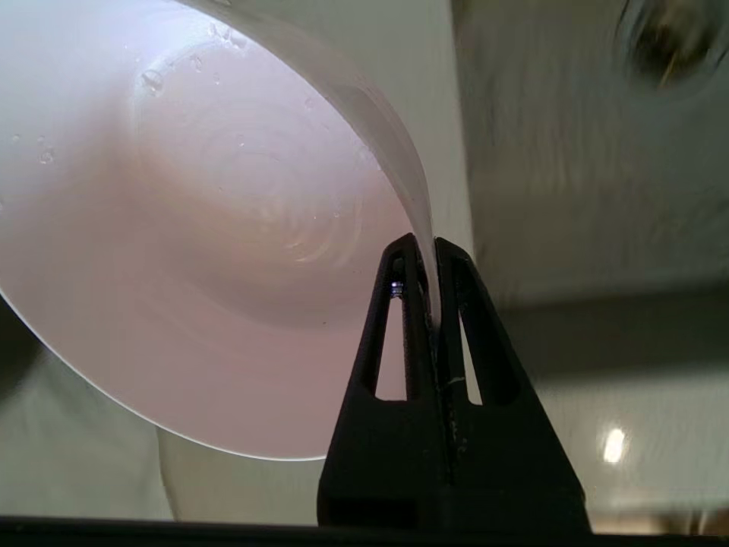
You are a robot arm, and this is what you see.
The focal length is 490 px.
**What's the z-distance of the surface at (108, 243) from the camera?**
about 6.8 inches

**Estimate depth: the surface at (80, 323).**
about 6.6 inches

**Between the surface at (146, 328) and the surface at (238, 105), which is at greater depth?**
the surface at (146, 328)

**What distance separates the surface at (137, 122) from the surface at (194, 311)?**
about 2.7 inches

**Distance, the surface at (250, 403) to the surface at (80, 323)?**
about 2.5 inches

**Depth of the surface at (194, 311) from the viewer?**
about 7.2 inches

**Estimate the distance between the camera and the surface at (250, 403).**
about 6.6 inches

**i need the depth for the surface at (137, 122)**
about 6.3 inches

